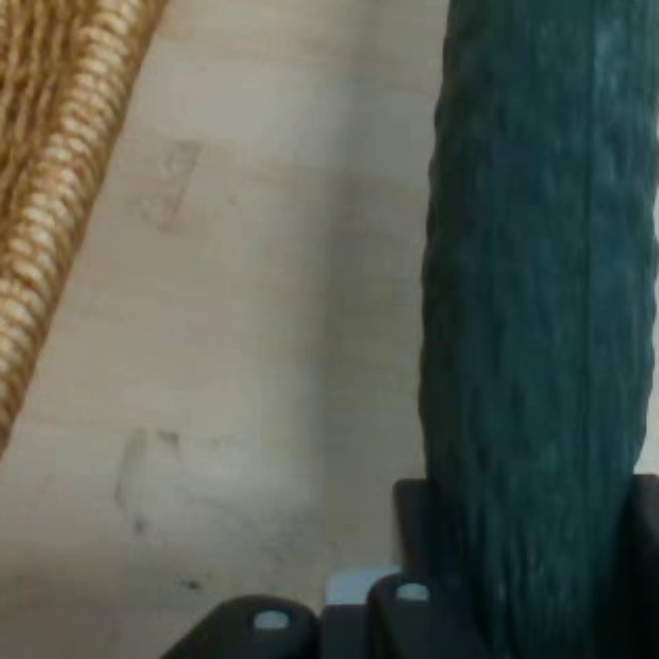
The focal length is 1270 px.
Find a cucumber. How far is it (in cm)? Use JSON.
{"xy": [546, 305], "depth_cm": 18.1}
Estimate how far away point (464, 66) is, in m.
0.195
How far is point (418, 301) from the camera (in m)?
0.272
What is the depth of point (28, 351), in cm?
18.5
